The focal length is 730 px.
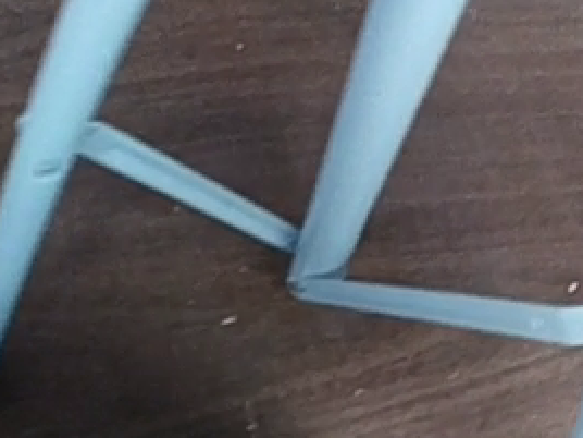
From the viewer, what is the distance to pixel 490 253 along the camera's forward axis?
329 millimetres

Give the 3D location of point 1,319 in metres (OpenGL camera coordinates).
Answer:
(-0.091, -0.030, -0.216)

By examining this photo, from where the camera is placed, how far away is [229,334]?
0.296 m

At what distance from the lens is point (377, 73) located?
0.165 meters

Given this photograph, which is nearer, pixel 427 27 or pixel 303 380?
pixel 427 27

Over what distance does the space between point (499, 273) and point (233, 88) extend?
0.152m

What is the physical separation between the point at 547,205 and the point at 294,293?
143 mm

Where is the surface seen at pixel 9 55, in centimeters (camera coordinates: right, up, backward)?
(-14.0, 8.6, -34.7)

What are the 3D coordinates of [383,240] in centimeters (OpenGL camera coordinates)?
(4.1, -0.9, -32.4)

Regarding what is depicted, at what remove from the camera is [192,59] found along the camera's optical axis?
14.06 inches

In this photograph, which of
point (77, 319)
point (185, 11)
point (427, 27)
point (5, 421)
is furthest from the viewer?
point (185, 11)

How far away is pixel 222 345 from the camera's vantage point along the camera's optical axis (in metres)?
0.293

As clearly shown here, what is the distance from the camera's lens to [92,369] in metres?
0.282

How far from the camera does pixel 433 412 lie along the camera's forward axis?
0.292 meters

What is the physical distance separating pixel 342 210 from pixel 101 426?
0.431ft

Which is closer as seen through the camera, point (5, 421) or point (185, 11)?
point (5, 421)

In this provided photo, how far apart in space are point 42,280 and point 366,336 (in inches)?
5.47

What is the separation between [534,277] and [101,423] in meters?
0.202

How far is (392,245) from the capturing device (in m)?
0.324

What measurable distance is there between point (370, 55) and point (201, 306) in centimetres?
16.5

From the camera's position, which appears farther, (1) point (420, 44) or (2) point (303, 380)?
(2) point (303, 380)

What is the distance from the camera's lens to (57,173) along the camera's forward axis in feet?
0.518

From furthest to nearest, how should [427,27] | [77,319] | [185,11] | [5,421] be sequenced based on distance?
[185,11] → [77,319] → [5,421] → [427,27]
